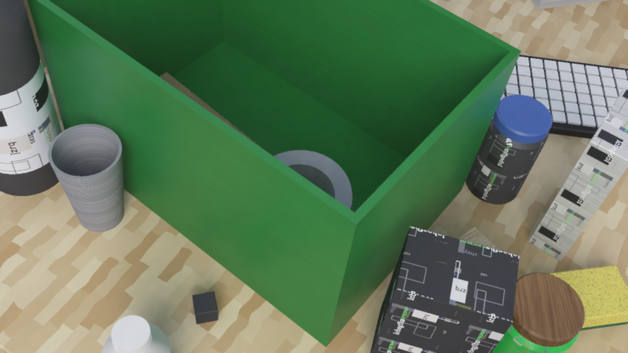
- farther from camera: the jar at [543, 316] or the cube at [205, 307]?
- the cube
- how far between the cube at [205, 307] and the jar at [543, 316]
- around 12.3 in
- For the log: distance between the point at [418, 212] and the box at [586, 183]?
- around 6.5 in
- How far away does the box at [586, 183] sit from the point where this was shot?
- around 27.3 in
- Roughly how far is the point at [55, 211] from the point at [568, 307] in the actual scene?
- around 20.8 in
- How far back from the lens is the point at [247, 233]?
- around 25.9 in
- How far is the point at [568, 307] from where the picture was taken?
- around 23.9 in
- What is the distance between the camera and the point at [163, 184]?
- around 28.2 in
